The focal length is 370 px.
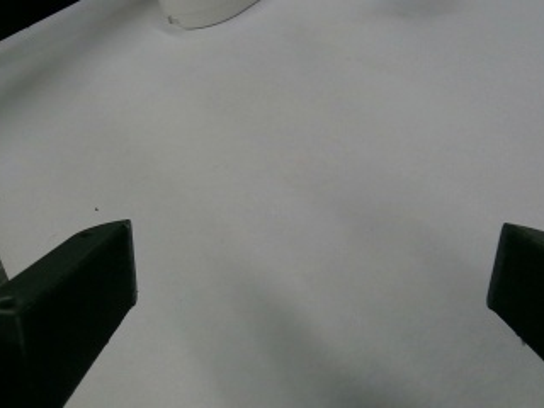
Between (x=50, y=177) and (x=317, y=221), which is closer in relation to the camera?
(x=317, y=221)

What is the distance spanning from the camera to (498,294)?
0.279ft

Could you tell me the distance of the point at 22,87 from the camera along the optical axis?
1.215ft

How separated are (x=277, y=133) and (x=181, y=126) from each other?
2.96 inches

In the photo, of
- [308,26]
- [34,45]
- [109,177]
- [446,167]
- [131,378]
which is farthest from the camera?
[34,45]

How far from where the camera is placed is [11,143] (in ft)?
1.014

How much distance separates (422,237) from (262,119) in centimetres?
12.7

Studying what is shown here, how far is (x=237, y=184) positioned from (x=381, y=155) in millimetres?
81

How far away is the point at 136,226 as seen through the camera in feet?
0.700

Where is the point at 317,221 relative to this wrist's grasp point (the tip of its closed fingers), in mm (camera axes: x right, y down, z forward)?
(13, 2, 71)

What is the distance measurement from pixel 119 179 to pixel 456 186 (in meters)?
0.200

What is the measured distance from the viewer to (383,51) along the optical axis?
249 millimetres

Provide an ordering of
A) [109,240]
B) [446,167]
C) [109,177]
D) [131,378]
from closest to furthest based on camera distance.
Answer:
[109,240] → [131,378] → [446,167] → [109,177]

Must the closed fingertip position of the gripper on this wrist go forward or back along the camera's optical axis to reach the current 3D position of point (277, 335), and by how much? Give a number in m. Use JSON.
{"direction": "forward", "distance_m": 0.042}

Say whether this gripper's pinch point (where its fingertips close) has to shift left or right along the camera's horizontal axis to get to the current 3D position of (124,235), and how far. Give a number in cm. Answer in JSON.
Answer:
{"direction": "left", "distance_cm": 4.5}

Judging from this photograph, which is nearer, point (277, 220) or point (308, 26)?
point (277, 220)

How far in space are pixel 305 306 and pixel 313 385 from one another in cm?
3.1

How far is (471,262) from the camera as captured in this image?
15.1 centimetres

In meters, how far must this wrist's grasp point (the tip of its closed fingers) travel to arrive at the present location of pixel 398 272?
0.067

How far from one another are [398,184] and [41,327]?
161 millimetres

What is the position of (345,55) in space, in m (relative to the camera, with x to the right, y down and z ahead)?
(0.052, -0.105, 0.259)

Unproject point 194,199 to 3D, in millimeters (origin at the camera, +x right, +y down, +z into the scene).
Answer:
(-45, -2, 214)

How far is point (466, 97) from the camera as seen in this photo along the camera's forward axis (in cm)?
20.5

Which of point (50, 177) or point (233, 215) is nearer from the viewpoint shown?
point (233, 215)

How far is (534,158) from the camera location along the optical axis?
0.171 metres

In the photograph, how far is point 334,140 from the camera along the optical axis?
0.697 ft

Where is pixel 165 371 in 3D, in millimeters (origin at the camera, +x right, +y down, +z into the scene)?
(-46, 72, 158)
